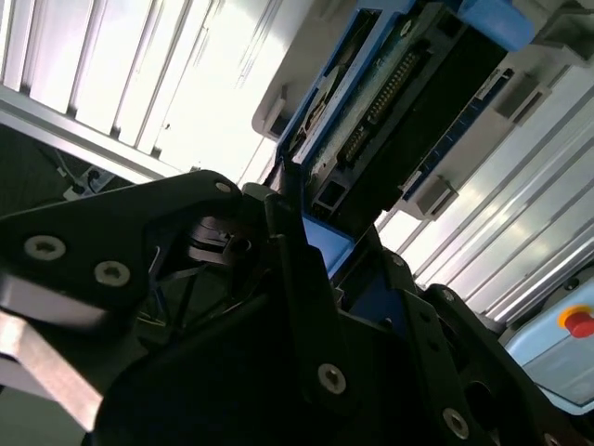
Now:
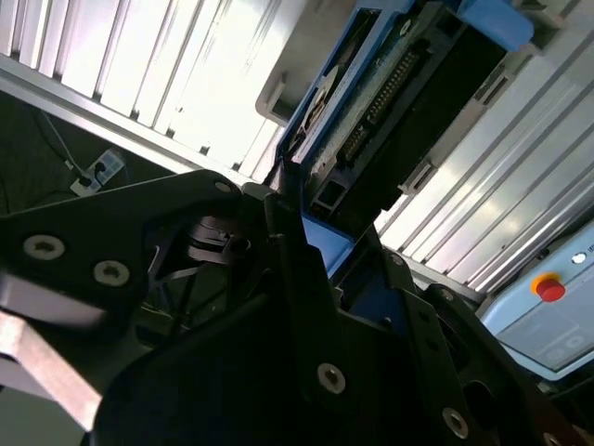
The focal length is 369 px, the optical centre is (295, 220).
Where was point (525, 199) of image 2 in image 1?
[555, 223]
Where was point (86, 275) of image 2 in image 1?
on the gripper
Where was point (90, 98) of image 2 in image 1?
[64, 114]
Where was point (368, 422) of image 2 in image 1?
on the gripper
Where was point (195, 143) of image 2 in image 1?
[184, 165]
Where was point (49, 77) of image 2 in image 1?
[16, 91]
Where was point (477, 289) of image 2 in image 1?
[496, 318]
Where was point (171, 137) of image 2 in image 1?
[157, 157]
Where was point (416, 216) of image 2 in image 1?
[431, 243]
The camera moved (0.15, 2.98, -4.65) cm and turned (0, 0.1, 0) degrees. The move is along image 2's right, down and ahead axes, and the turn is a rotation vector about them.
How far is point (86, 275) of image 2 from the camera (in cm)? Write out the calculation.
In image 1: it moves with the camera, so can't triangulate
Depth by eye ≈ 6.6 cm
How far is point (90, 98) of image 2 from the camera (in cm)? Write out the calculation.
In image 1: (64, 114)
Lens distortion: small
Without the rotation = (64, 114) rotated by (0, -0.1, 0) degrees = (63, 114)
Disparity in x = 63 − 90 = -27 px
Pixels from centre = 63 − 295 = -232 px
Depth = (focal length × move right − pixels from centre × move ahead) / disparity = (369 × 0.15 − (-232) × (-4.65)) / (-27) = (55.35 − 1078.8) / (-27) = -1023.45 / (-27) = 37.9 cm
